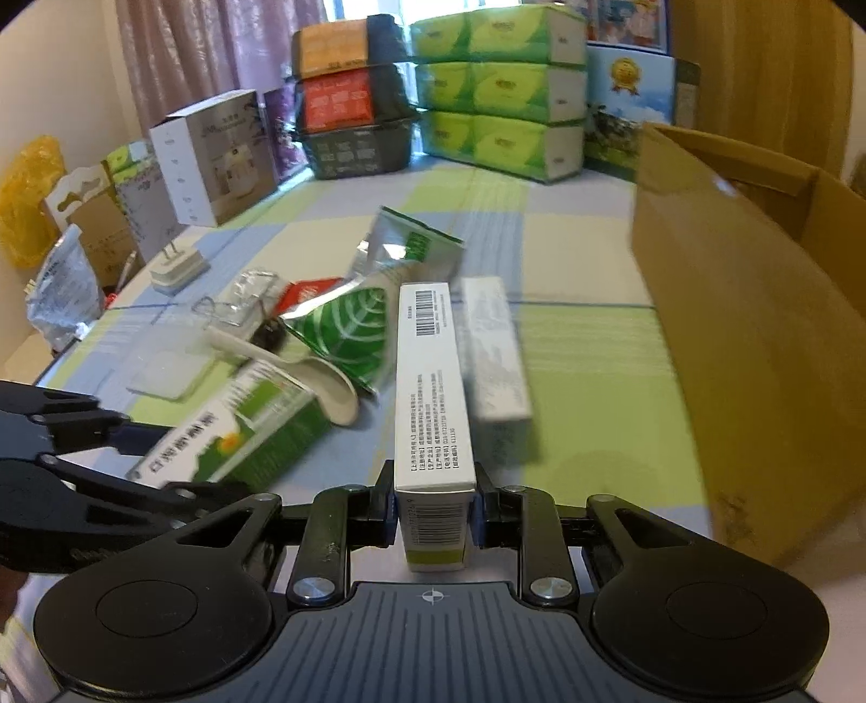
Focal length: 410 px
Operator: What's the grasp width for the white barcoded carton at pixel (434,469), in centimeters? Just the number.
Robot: 2.2
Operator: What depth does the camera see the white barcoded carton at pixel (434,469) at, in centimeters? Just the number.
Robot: 10.9
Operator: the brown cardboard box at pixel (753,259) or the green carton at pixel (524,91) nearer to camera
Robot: brown cardboard box
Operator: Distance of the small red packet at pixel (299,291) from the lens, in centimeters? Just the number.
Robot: 32.2
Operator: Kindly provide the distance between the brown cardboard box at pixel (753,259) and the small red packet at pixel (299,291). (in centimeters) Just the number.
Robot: 31.5
